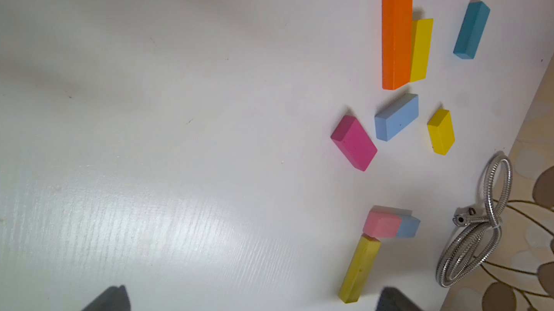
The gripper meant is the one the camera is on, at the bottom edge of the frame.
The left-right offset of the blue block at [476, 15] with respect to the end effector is 280 millimeters right.
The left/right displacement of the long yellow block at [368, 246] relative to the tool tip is 151 millimeters right.
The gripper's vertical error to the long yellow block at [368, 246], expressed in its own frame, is 167 millimeters down.
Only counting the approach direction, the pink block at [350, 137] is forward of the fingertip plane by 181 millimeters.
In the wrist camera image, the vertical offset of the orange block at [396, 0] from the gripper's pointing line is 100 millimeters up.
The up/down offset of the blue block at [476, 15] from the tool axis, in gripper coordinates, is 89 millimeters up.
